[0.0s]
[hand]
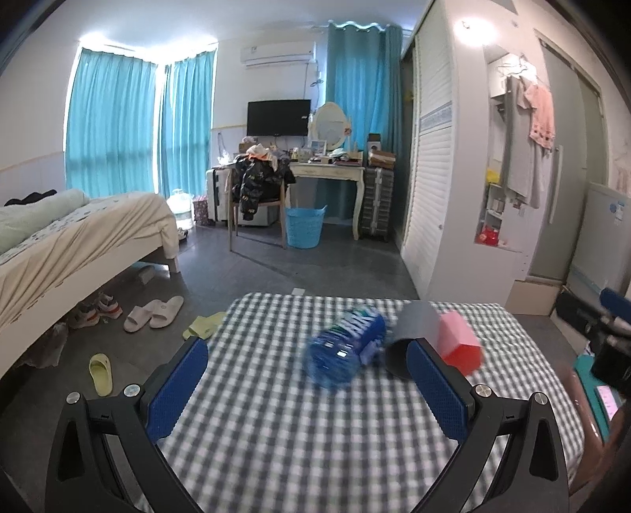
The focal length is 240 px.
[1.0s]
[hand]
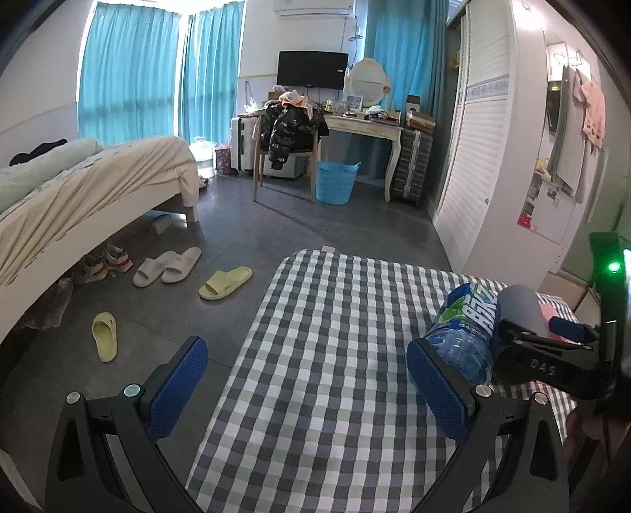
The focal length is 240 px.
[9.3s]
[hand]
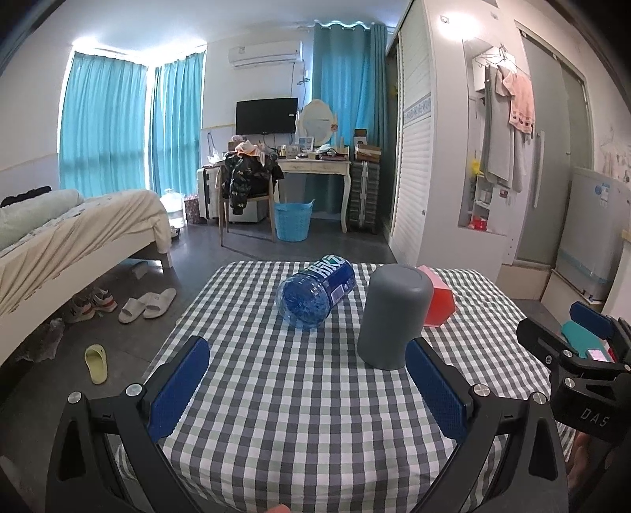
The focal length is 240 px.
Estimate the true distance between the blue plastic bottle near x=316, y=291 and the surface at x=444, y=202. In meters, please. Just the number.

1.131

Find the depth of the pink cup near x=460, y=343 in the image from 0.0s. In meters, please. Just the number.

0.251

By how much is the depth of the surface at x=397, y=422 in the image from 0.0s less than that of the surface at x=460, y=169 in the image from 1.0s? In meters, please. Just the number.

1.091

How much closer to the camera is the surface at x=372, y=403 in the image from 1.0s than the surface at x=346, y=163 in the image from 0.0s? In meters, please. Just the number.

1.886

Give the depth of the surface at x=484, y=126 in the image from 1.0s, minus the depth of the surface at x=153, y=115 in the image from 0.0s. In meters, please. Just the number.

-1.495

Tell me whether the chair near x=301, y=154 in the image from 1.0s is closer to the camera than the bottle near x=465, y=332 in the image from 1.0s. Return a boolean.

False

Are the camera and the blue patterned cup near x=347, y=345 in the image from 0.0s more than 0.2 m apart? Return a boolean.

True

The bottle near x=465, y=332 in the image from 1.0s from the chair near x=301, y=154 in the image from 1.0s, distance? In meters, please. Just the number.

1.710

